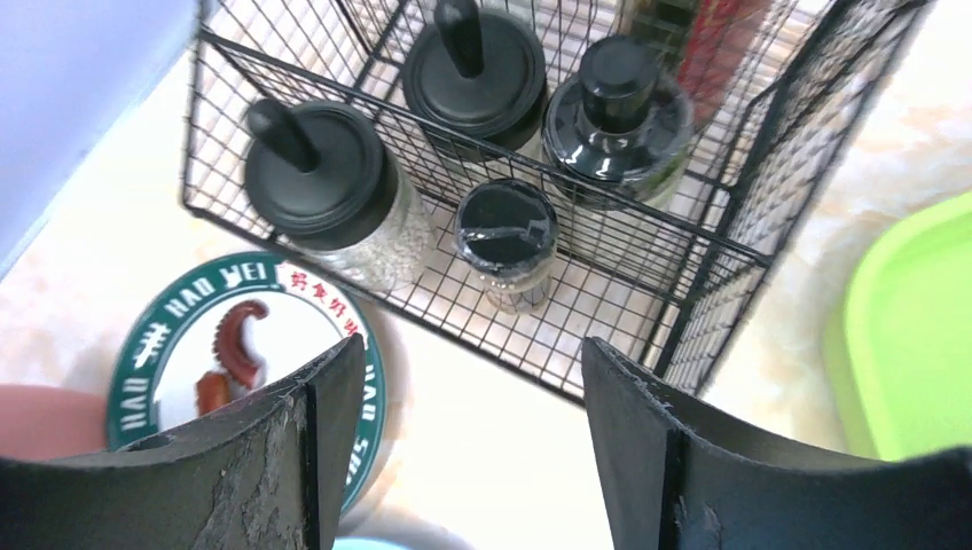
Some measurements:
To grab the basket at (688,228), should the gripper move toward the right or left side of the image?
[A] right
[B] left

A

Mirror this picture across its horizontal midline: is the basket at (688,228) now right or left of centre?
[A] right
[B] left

A

